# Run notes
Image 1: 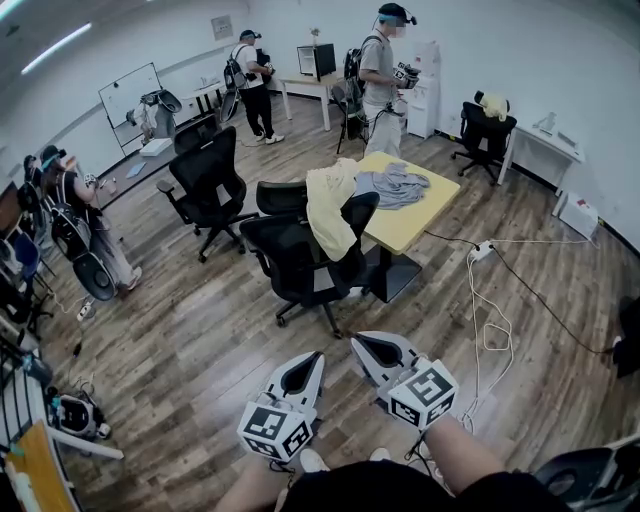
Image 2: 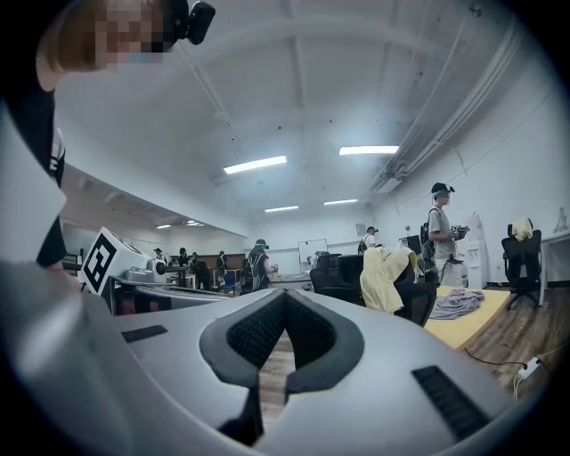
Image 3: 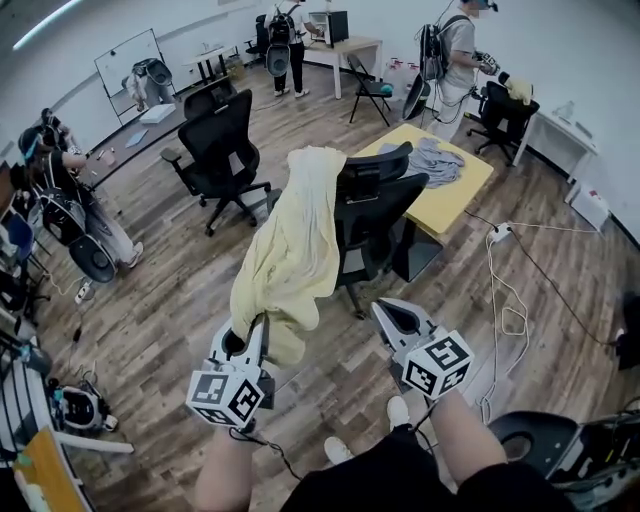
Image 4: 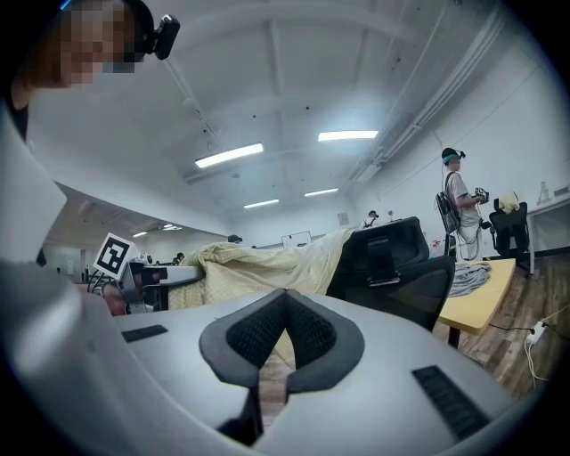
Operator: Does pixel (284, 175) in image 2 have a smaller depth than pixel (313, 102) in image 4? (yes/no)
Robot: No.
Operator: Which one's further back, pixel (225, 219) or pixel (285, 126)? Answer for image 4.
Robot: Pixel (225, 219).
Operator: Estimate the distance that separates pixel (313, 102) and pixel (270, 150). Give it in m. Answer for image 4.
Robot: ~1.56 metres.
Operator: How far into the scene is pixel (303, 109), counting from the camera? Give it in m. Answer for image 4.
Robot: ~2.30 metres.
